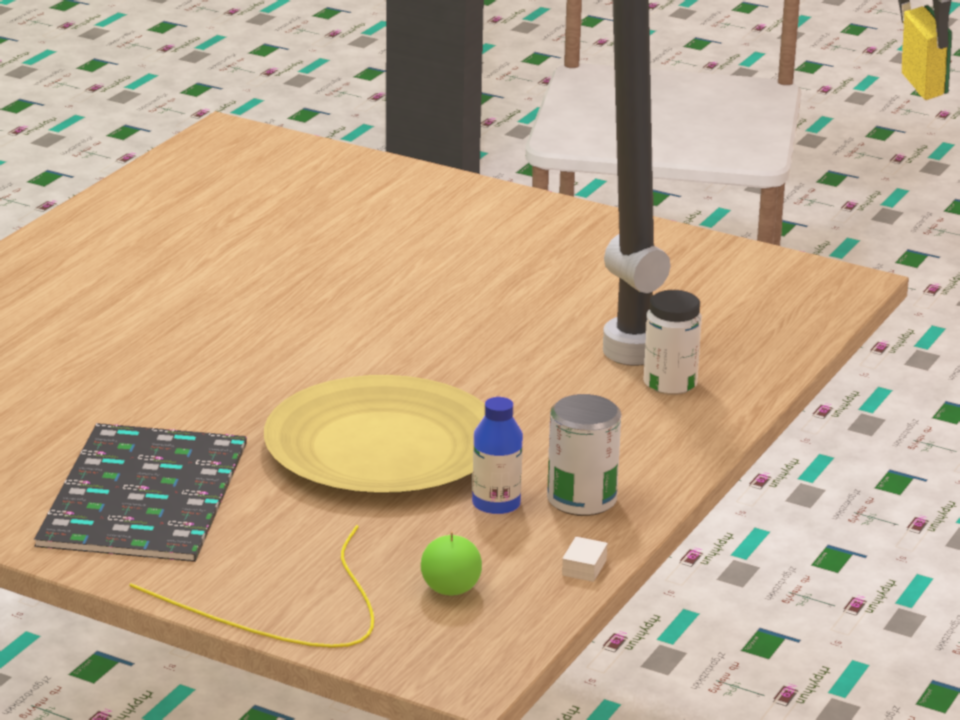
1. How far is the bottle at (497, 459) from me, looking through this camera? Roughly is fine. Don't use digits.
two hundred eighty-two centimetres
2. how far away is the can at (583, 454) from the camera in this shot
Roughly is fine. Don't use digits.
two hundred eighty-one centimetres
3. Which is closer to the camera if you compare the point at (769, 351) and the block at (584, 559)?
the block at (584, 559)
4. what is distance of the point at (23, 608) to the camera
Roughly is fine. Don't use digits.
four hundred ten centimetres
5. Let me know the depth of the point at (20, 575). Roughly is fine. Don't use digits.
two hundred seventy-four centimetres
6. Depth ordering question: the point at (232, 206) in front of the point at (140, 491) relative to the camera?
no
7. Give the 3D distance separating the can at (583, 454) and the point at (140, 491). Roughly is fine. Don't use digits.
forty-seven centimetres
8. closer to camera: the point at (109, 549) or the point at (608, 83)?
the point at (109, 549)
